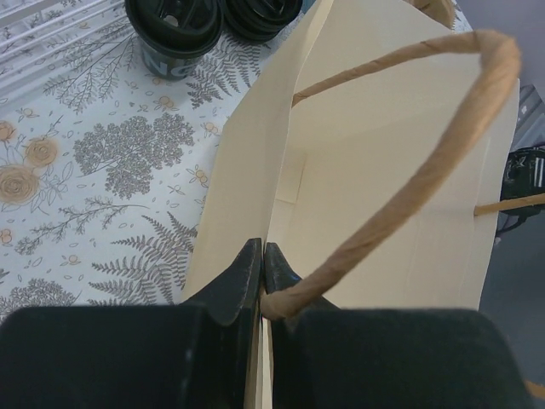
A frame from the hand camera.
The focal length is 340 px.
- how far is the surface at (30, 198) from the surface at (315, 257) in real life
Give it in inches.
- 11.8in.
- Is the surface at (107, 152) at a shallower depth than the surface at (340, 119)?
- No.
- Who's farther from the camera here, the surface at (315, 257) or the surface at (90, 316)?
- The surface at (315, 257).
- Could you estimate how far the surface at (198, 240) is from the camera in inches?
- 14.5in.
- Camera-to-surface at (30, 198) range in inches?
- 13.3in.
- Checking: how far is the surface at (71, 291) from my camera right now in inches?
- 13.5in.
